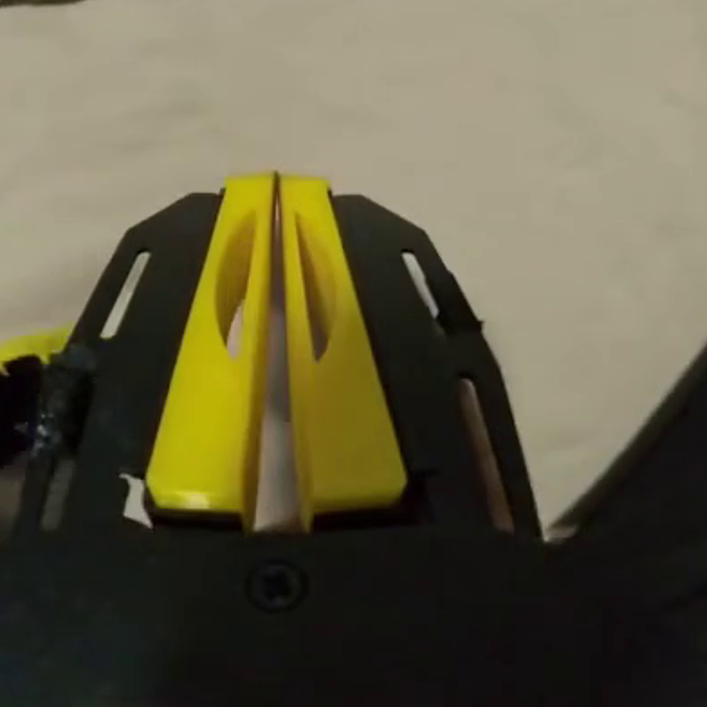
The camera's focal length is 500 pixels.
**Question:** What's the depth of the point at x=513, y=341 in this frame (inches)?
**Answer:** Its depth is about 9.1 in.

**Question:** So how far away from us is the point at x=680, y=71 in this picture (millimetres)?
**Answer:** That's 205 mm.

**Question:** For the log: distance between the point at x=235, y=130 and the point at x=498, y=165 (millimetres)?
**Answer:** Estimated: 127 mm.

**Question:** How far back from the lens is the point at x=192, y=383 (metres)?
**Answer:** That's 0.075 m.

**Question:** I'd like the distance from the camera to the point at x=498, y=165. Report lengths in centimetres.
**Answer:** I'd say 21.7 cm.

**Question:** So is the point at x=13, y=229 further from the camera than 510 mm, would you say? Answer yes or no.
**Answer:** No.

